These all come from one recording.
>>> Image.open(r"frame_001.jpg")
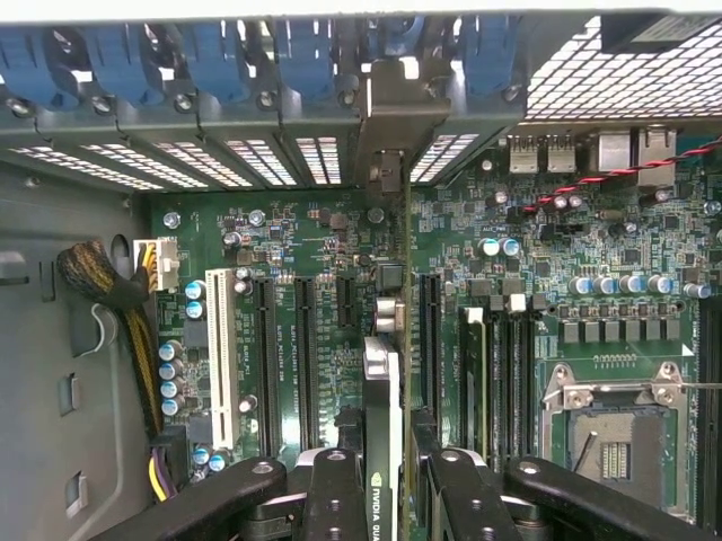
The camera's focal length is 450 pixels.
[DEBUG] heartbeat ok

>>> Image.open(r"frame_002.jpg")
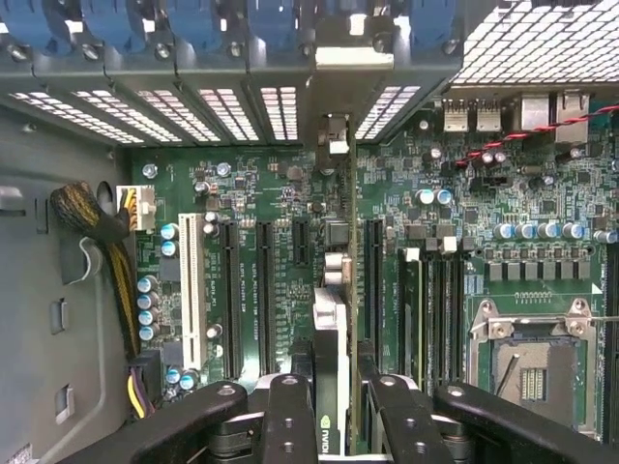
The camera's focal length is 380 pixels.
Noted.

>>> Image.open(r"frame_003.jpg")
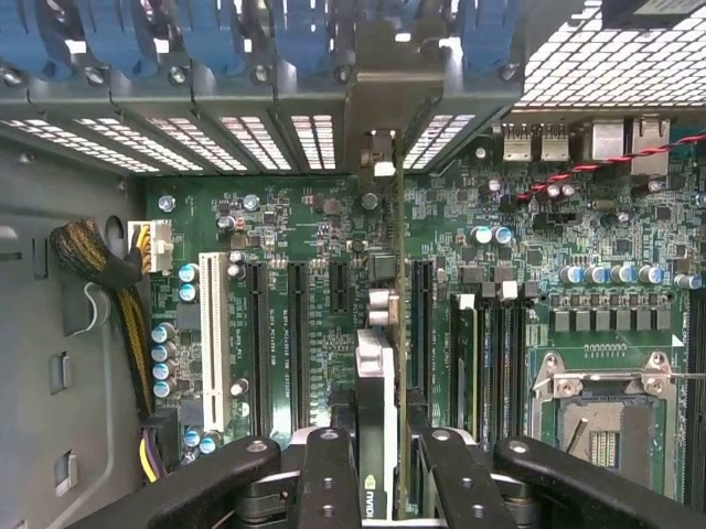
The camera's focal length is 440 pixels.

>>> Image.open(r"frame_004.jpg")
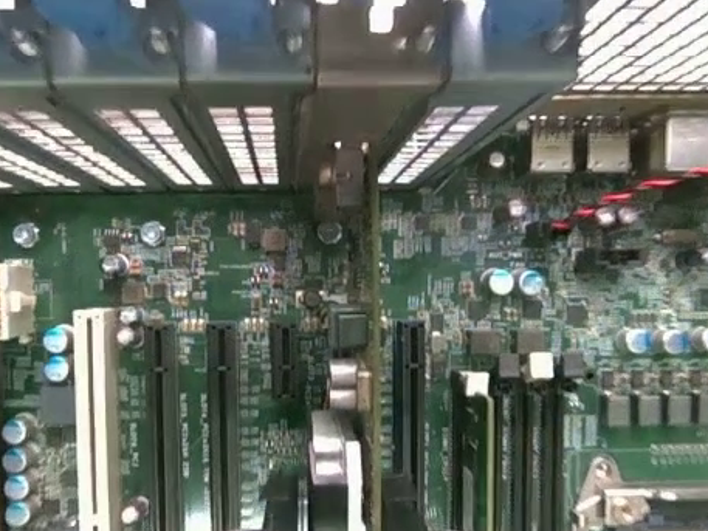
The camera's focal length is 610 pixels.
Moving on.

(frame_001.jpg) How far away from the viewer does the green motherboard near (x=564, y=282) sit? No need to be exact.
22 cm
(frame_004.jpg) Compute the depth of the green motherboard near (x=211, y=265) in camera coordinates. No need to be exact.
20 cm
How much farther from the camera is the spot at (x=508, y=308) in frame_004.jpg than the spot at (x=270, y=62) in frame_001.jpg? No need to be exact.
10 cm
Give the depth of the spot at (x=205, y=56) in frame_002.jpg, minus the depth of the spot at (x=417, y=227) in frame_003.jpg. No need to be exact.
-11 cm
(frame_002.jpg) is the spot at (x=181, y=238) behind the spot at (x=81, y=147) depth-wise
yes
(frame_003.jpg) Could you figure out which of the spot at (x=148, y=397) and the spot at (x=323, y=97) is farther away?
the spot at (x=148, y=397)
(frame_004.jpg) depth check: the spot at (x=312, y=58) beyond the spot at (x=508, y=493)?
no
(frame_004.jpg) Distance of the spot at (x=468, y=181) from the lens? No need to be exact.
21 cm
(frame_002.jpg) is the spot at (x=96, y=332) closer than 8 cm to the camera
no
